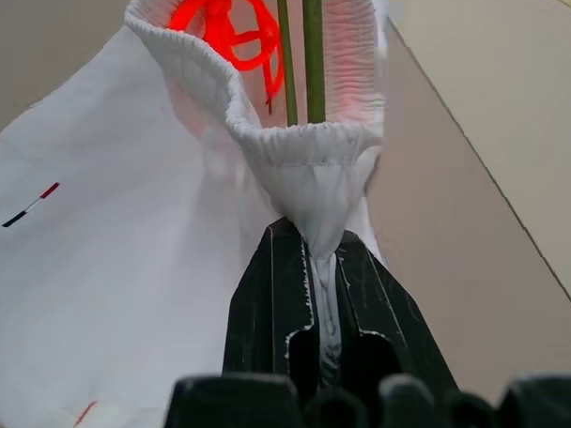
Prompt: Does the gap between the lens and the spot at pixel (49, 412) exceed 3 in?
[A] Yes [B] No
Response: A

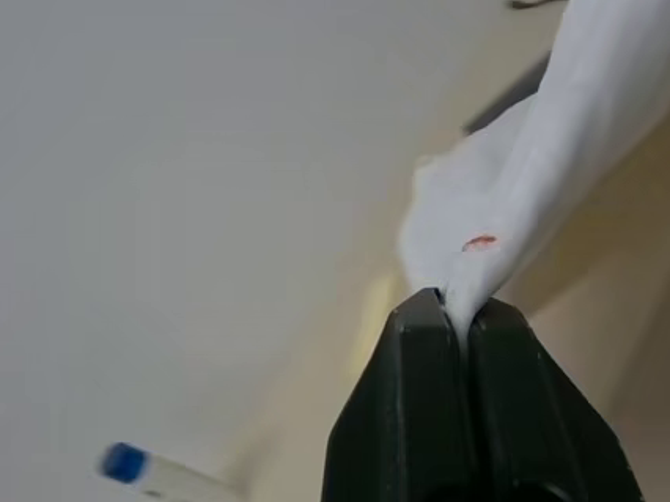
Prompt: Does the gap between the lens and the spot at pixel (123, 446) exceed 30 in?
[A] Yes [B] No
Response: B

